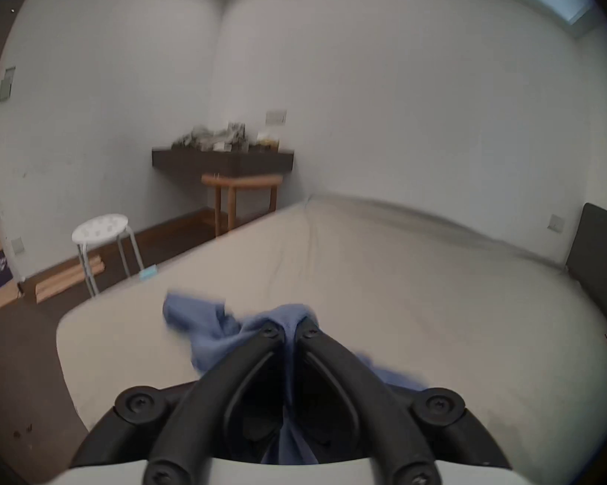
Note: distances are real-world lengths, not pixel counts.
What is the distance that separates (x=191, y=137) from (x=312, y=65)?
97.6 centimetres

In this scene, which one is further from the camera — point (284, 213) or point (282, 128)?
point (282, 128)

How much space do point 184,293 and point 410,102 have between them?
1429 mm

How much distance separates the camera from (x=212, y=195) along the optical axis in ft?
6.358

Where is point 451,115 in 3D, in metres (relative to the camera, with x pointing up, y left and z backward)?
(0.724, -0.893, -0.896)

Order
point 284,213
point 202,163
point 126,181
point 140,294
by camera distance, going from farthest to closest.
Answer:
point 126,181 → point 202,163 → point 284,213 → point 140,294

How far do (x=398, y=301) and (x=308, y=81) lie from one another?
57.01 inches

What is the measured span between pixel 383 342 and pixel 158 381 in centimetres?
38.3

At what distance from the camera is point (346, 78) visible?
107.2 centimetres

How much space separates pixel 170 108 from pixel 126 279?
1.355 m

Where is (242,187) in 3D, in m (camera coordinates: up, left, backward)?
(0.252, 0.281, -0.918)

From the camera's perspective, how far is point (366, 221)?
975 millimetres

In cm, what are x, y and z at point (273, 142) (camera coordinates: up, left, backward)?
(66.4, 19.3, -128.8)

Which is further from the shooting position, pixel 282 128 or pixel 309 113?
pixel 282 128

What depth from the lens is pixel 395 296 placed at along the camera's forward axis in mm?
485

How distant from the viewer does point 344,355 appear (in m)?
0.076

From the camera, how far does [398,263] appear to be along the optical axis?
0.635 m

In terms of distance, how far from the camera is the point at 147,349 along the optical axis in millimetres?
258

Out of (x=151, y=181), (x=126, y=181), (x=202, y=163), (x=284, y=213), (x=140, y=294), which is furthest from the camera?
(x=151, y=181)

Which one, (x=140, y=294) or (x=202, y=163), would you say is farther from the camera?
(x=202, y=163)

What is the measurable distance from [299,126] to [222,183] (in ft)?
2.561

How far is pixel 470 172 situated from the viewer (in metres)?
0.970

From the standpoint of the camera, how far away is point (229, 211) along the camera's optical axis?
0.954 metres
